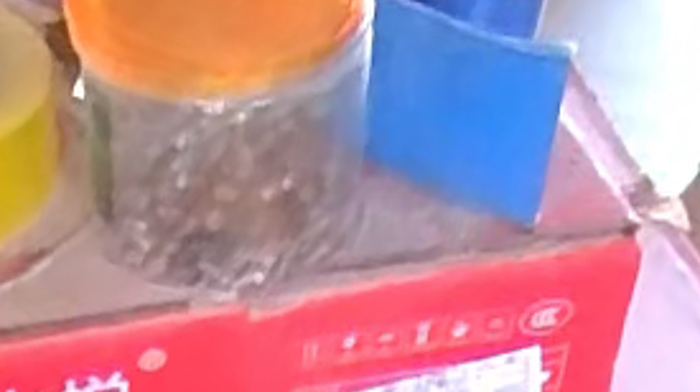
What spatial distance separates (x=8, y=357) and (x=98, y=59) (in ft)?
0.35

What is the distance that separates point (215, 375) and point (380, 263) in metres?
0.07

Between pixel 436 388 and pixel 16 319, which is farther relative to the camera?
pixel 436 388

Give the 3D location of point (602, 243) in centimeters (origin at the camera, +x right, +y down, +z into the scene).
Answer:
(9.2, 1.7, 53.3)

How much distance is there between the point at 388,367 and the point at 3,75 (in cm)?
18.1

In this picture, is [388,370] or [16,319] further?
[388,370]

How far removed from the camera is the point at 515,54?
0.49 m

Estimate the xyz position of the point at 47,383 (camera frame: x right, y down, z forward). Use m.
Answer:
(-0.104, 0.065, 0.489)

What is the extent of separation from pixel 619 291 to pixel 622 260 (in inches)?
0.61

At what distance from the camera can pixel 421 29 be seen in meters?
0.49

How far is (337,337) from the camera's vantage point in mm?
513

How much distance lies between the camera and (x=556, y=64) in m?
0.49

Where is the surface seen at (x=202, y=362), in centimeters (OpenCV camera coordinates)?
(-5.2, 5.9, 50.7)

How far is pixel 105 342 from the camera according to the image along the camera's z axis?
487mm

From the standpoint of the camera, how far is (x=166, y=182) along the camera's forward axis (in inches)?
20.17

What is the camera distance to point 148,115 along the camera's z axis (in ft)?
1.72

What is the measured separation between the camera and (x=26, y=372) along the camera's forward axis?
1.581 feet

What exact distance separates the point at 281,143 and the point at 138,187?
58mm

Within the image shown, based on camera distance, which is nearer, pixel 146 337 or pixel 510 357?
pixel 146 337

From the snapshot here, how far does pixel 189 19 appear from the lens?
0.53 metres

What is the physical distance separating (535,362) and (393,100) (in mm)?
121
